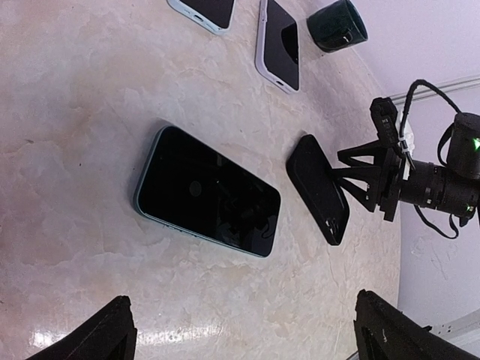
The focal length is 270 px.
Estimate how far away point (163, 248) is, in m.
0.184
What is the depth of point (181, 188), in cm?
19.2
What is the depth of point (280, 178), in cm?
29.1
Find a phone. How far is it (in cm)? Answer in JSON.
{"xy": [192, 190], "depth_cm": 19.8}
